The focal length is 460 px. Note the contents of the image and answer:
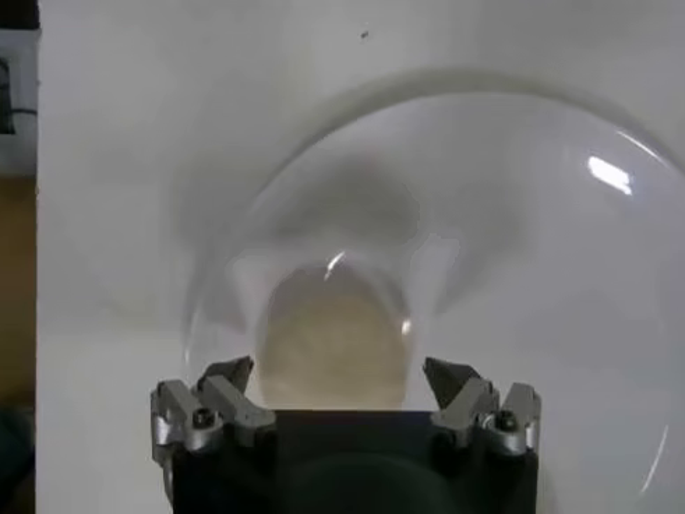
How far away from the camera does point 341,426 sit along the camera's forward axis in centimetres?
16.0

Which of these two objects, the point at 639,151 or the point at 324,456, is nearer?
the point at 324,456

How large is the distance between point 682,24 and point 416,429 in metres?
0.280

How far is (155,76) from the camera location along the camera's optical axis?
0.829 ft

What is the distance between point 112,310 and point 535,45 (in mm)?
286

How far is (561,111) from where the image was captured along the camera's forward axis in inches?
10.45

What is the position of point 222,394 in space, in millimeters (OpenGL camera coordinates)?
(-44, -50, -165)

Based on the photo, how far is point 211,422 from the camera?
0.146 m

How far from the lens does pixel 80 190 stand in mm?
251

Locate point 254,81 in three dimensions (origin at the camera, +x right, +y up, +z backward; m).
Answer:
(-0.050, 0.099, -0.257)

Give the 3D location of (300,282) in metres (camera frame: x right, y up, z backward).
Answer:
(-0.024, -0.015, -0.258)

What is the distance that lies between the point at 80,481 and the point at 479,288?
0.257m

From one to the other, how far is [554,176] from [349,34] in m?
0.141

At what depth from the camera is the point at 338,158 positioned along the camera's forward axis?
0.253m

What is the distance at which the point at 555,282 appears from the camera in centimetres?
27.1

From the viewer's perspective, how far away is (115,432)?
0.256 metres

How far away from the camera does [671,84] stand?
273 mm

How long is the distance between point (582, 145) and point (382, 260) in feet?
0.424

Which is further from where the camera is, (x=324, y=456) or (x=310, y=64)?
(x=310, y=64)

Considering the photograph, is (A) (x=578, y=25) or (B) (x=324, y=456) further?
(A) (x=578, y=25)

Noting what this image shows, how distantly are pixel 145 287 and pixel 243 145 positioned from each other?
0.321 ft
